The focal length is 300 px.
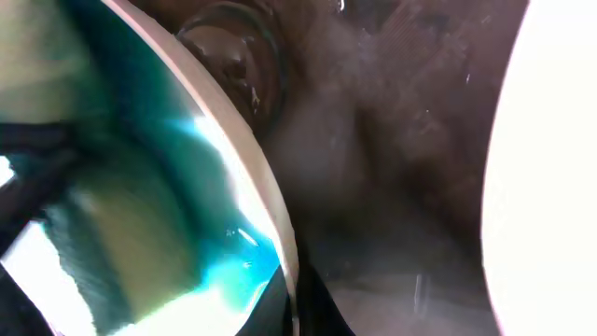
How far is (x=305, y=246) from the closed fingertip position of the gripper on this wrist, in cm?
1.0

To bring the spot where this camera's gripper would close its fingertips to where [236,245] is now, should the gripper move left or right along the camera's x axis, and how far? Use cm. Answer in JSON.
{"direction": "left", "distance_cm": 2.0}

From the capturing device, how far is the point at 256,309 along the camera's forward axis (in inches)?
2.55

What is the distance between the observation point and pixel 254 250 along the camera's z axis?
0.10 metres

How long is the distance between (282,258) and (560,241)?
64 millimetres

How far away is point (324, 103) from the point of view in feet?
0.26

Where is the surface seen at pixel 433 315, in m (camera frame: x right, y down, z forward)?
(0.041, 0.044, 0.089)

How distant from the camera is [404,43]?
0.07 m

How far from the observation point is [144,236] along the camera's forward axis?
11.1cm

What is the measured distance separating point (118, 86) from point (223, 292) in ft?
0.28

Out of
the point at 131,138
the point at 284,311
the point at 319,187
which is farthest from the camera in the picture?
the point at 131,138

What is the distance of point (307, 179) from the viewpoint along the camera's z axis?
0.09m

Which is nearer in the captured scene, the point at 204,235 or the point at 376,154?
the point at 376,154

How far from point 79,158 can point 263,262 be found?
71mm

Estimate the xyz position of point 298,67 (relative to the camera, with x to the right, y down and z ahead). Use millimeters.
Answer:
(1, -25, 77)

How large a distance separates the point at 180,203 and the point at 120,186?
0.072 feet

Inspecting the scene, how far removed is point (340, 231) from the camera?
0.300 feet

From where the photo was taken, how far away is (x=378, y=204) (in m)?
0.08

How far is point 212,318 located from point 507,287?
10.8cm

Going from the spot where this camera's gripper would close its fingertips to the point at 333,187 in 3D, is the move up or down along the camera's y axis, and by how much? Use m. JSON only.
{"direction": "up", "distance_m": 0.029}

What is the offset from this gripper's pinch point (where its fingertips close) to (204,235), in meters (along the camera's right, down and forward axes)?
(-0.034, -0.009, 0.018)

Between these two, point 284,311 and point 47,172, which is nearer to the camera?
point 284,311

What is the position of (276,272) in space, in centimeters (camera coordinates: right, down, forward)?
(-0.5, 2.9, 8.3)

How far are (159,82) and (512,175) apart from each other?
3.92 inches

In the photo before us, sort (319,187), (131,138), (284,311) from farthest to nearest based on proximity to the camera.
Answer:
(131,138) > (319,187) > (284,311)

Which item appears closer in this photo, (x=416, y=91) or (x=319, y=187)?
(x=416, y=91)

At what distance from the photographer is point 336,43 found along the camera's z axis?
0.07 metres
